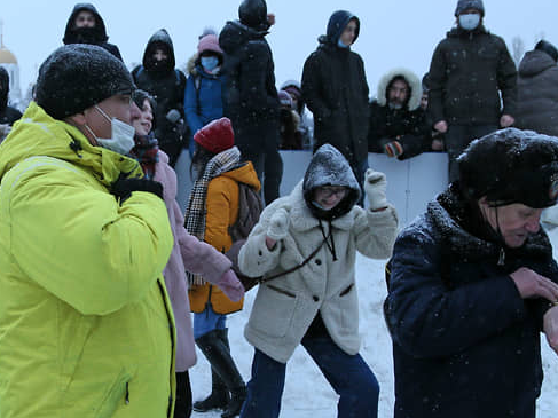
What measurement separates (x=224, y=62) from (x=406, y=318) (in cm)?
595

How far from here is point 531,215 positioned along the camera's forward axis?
2365 mm

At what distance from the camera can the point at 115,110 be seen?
2241 mm

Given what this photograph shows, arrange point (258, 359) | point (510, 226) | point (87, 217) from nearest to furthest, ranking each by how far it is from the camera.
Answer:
point (87, 217), point (510, 226), point (258, 359)

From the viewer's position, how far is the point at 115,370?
6.82 ft

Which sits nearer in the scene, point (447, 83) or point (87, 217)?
point (87, 217)

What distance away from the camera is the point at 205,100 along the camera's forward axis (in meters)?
8.11

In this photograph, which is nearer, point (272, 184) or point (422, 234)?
point (422, 234)

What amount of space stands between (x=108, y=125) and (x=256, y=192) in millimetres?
3188

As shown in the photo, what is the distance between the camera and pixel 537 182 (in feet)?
7.55

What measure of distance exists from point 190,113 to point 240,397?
386 centimetres

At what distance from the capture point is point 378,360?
6.74 m

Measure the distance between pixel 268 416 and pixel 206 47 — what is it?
15.8 feet

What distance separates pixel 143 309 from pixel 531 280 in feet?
4.08

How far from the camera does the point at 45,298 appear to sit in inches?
79.1

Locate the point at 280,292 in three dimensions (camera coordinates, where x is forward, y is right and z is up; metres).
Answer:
(4.38, 0.01, -0.52)

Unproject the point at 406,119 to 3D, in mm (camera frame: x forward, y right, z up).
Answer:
(9145, 1614, 1135)

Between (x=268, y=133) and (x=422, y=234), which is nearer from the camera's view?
(x=422, y=234)

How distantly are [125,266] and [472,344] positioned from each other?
1.21 m

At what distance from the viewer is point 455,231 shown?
2.40m

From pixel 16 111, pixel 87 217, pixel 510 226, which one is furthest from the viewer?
pixel 16 111

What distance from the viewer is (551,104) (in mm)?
9191

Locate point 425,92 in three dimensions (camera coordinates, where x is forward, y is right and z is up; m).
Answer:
(10.30, 2.09, 1.67)
